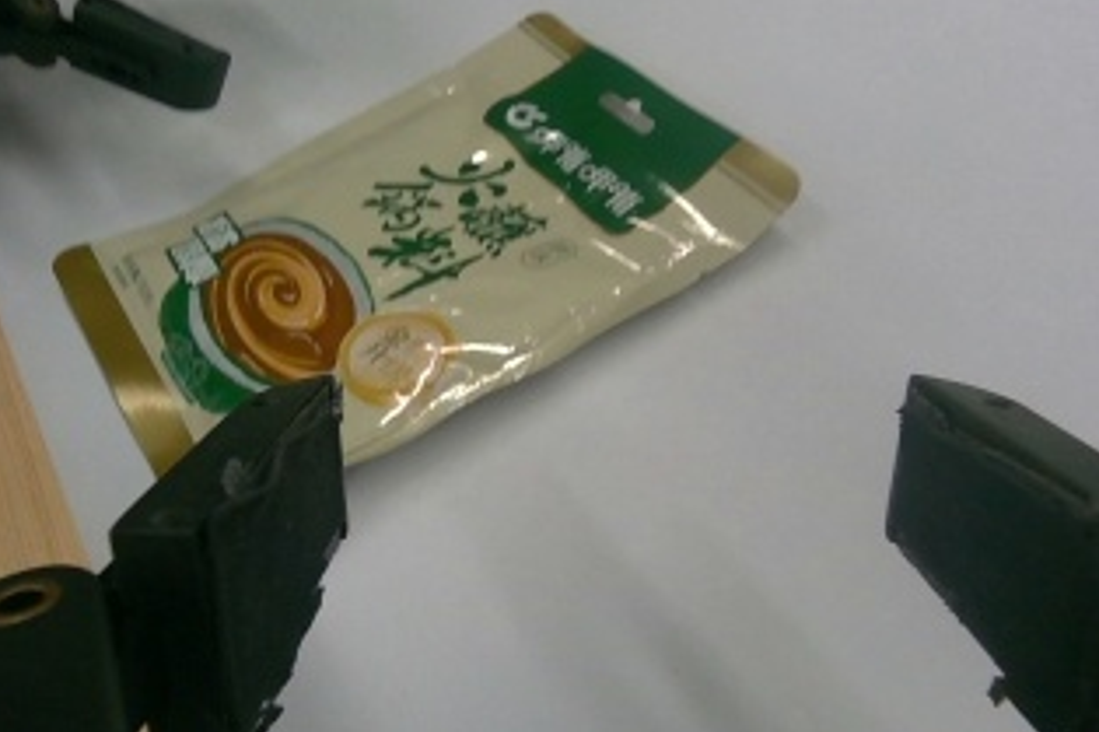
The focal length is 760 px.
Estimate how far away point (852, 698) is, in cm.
15.6
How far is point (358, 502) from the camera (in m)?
0.187
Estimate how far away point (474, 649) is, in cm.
16.7
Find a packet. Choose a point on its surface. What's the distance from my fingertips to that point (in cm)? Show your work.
Where the fingertips would meet: at (611, 422), depth ≈ 11.2 cm
Packet: at (530, 194), depth ≈ 22.9 cm
Forward = object depth - fingertip depth = 22.9 - 11.2 = 11.7 cm
Right of the fingertips ≈ -1.5 cm
Down from the fingertips ≈ -6.1 cm
Distance = √(forward² + right² + down²) = √(11.7² + (-1.5)² + (-6.1)²) = 13.3 cm
